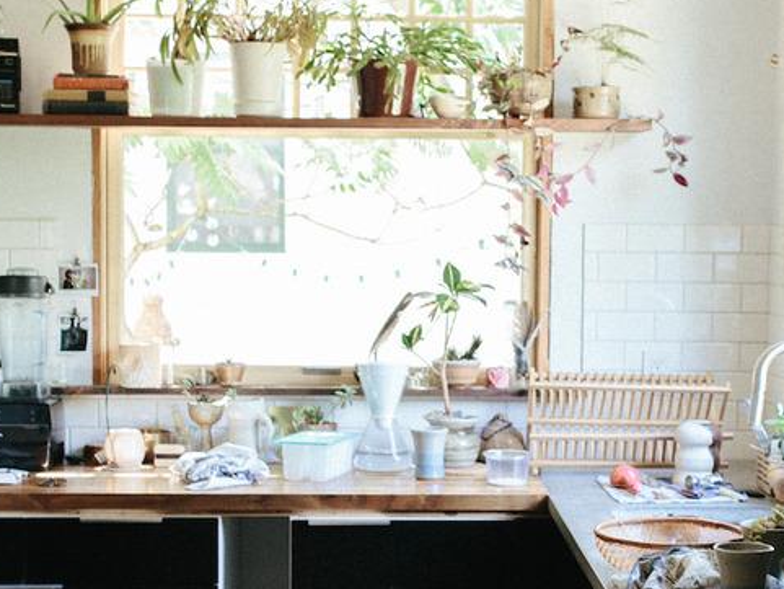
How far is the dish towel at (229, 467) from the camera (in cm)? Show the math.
Edges: (176, 473), (264, 461)
Actual size ≈ 22.7 cm
Size in pixels = sqrt((264 - 176)^2 + (473 - 461)^2) = 89 px
Focal length ≈ 1700 px
Distance = focal length * actual size / size in pixels = 1700 * 22.7 / 89 = 433.6 cm
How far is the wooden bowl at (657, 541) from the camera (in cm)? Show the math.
Edges: (596, 549), (741, 530)
Actual size ≈ 30.7 cm
Size in pixels = sqrt((741 - 596)^2 + (549 - 530)^2) = 146 px
Distance = focal length * actual size / size in pixels = 1700 * 30.7 / 146 = 357.5 cm
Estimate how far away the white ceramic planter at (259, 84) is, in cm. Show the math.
Edges: (259, 41), (259, 118)
Actual size ≈ 20.7 cm
Size in pixels = 118 - 41 = 77 px
Distance = focal length * actual size / size in pixels = 1700 * 20.7 / 77 = 457.0 cm
